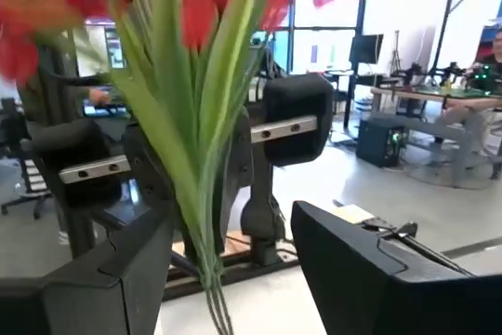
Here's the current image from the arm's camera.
What's the depth of the stems at <212, 278> in this frame? (Unit: centimeters)
Answer "skip" if you can't see it.
=> 13.9
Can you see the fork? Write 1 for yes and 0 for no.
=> 0
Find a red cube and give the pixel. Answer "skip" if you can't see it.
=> skip
